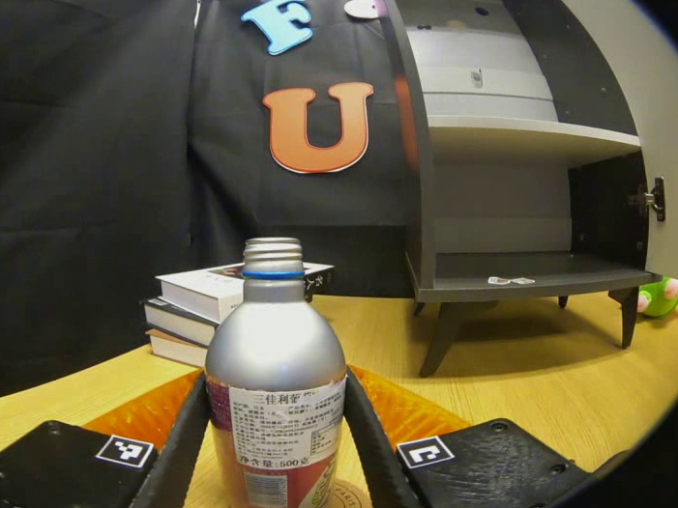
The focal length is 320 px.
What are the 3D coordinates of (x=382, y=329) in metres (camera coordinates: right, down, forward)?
(0.078, 0.149, 0.520)

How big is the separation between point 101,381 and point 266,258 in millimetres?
370

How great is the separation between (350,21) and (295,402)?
1099 millimetres

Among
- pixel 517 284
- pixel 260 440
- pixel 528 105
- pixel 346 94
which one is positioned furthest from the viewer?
pixel 346 94

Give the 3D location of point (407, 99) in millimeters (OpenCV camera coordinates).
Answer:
(85, -193, 304)

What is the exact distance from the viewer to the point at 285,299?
0.370ft

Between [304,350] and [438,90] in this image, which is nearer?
[304,350]

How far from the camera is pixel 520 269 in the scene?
381 mm

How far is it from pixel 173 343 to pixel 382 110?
2.404 feet

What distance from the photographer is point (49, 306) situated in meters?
0.50

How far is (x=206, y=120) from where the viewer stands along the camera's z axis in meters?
0.75

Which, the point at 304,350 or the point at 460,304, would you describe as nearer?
the point at 304,350

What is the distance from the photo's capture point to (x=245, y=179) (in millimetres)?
769

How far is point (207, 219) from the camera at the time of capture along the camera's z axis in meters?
0.80

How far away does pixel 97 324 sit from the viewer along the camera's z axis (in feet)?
2.00

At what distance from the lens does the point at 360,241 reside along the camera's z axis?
73.3 cm

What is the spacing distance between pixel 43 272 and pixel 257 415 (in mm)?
778

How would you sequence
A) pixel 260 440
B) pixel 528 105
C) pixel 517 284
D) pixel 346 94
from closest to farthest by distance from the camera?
pixel 260 440 → pixel 517 284 → pixel 528 105 → pixel 346 94

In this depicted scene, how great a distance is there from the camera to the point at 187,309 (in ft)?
1.24

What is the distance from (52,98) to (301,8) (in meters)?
0.88

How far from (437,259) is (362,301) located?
10.23 inches

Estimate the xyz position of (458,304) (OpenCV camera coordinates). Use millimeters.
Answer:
(139, 67, 334)
